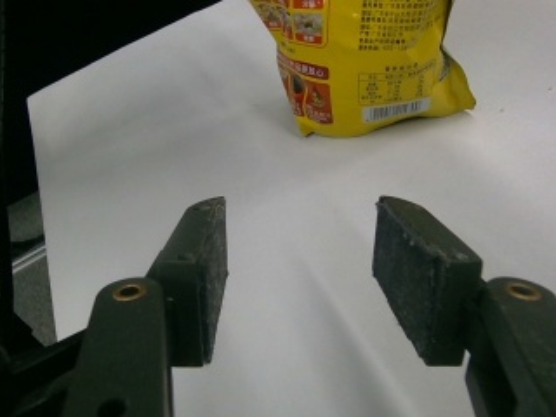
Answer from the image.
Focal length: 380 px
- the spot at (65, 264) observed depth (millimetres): 212
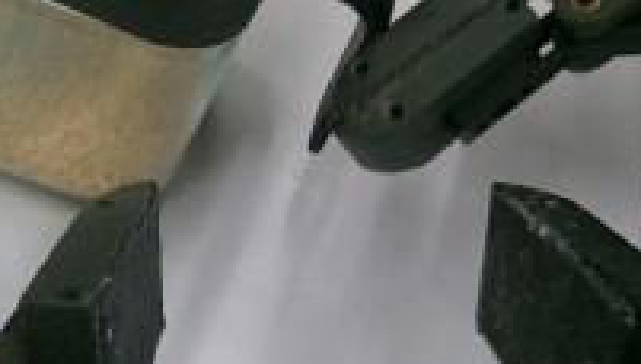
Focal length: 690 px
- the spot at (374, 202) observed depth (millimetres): 207
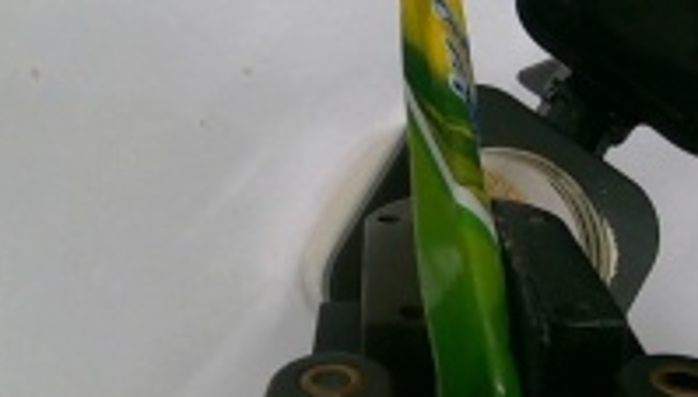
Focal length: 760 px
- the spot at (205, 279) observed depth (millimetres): 259
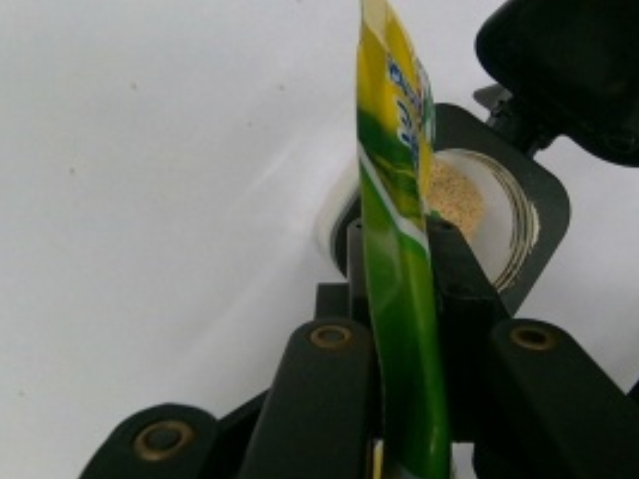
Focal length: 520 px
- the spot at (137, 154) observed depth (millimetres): 249
